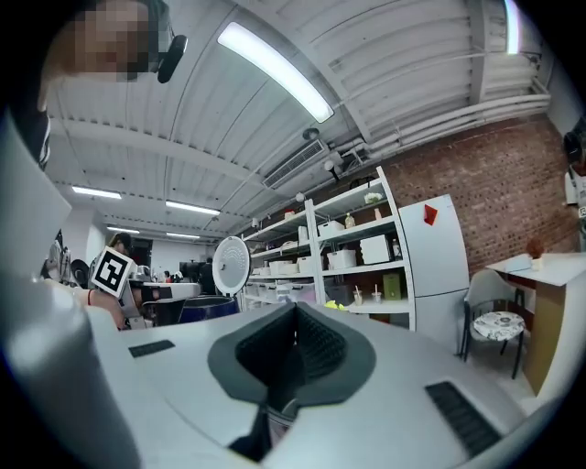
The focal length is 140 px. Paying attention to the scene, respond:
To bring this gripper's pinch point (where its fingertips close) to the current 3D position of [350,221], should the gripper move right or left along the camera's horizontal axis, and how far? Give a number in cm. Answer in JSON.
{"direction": "right", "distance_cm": 60.3}

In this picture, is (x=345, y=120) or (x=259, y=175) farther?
(x=259, y=175)

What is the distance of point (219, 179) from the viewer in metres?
2.389

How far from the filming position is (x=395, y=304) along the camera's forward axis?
1.081m

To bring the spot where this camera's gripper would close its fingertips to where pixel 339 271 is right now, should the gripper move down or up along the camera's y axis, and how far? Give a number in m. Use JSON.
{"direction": "down", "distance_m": 0.352}

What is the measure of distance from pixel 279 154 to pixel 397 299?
253.4 centimetres

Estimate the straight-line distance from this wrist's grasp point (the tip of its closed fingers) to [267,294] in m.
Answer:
2.346

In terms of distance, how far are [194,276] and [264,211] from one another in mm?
4312

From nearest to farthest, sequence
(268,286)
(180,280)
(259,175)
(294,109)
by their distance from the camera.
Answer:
(294,109)
(268,286)
(259,175)
(180,280)

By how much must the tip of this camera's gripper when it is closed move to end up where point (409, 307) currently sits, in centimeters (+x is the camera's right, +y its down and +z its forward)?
(97.8, 57.4, 81.3)

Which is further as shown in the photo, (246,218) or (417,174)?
(246,218)

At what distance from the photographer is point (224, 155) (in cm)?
185.0

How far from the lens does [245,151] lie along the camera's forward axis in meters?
1.872

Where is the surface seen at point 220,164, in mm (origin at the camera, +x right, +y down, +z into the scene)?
(-1228, -1121, 1886)

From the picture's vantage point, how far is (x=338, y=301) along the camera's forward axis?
56.10 inches

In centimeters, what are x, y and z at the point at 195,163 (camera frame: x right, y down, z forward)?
(-148.3, -104.0, 160.6)

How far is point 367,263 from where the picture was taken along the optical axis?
1.279m

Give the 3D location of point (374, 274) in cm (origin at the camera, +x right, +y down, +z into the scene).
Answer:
(105.5, 53.8, 170.9)

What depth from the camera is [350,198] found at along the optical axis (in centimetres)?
155.4

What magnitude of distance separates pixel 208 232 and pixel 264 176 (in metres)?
3.725

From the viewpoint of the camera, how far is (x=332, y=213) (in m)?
2.052

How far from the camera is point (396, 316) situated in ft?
4.553

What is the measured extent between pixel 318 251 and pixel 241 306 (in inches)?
101.51

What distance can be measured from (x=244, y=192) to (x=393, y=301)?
10.749 ft

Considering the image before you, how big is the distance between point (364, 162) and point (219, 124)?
2.066 m

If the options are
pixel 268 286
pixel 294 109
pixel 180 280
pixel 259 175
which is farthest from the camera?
pixel 180 280
